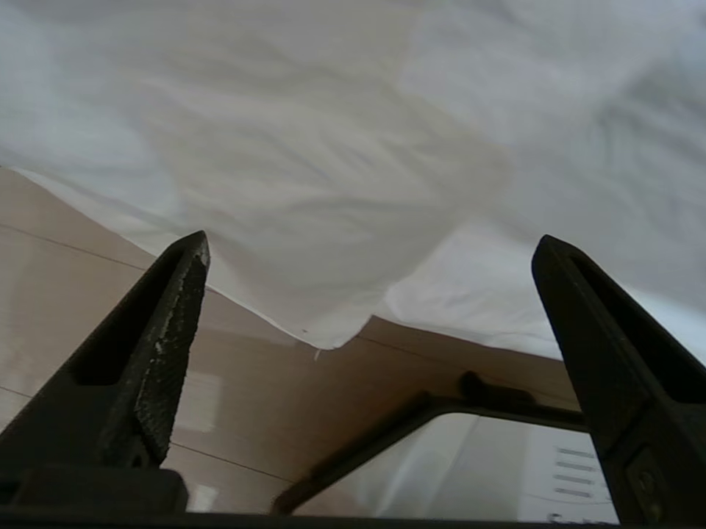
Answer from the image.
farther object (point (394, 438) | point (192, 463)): point (192, 463)
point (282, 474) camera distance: 23.5 inches
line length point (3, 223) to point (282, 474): 19.0 inches
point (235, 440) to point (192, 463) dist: 2.5 inches
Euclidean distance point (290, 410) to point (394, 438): 9.9 inches
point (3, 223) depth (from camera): 23.4 inches
